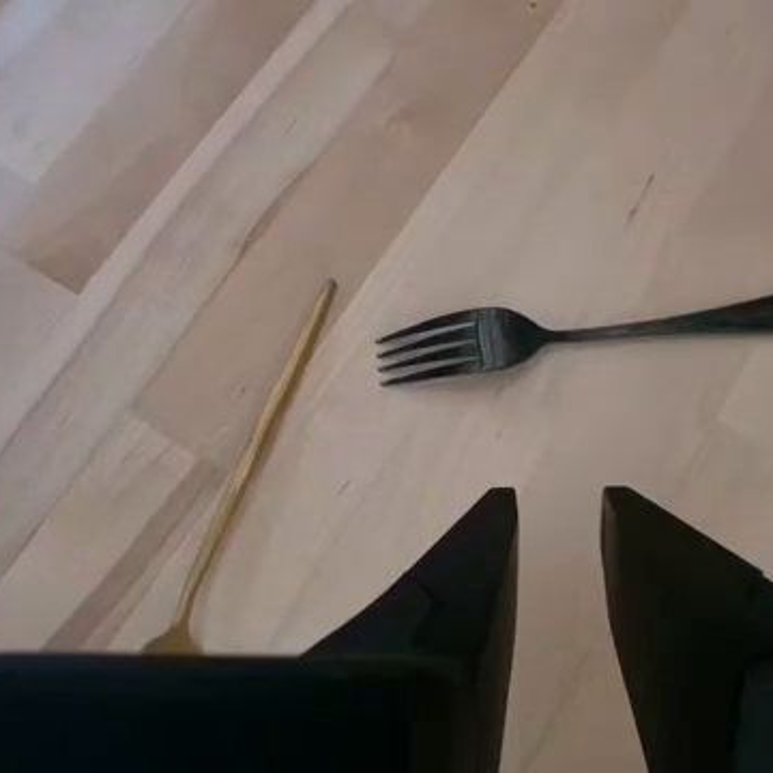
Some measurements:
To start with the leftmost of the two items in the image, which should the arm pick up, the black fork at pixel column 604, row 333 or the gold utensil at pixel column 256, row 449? the gold utensil
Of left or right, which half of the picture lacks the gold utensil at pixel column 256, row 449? right
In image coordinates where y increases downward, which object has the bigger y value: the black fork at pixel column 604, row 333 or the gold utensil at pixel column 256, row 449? the gold utensil
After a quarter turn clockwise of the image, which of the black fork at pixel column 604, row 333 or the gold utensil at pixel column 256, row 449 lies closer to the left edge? the gold utensil
